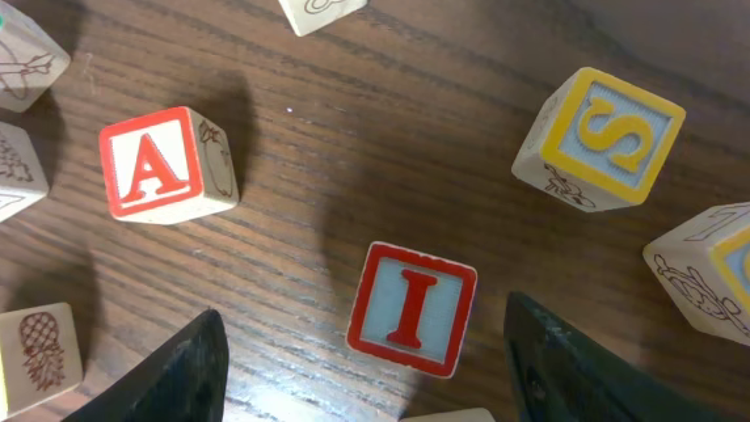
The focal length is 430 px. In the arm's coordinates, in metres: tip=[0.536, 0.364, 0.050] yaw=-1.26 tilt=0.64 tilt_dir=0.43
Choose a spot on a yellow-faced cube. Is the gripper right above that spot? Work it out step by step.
Yellow-faced cube: pixel (711, 258)
Going straight down, the gripper lands at: (358, 329)
Error right in the image: about 0.090 m
Error up in the image: about 0.018 m
Image right, in the arm's axes = (cos(yaw), sin(yaw)) = (cos(-1.26), sin(-1.26)) = (0.306, -0.952)
Image up, in the arm's axes = (-sin(yaw), cos(yaw)) = (0.952, 0.306)
Move = error right * image right + error up * image up = 0.090 * (0.306, -0.952) + 0.018 * (0.952, 0.306) = (0.045, -0.080) m
Goal = tip + move = (0.536, 0.364) + (0.045, -0.080) = (0.581, 0.284) m
Length of the move = sqrt(0.045^2 + (-0.080)^2) = 0.092 m
Lined up (within 0.02 m)? 0.092 >= 0.02, so no
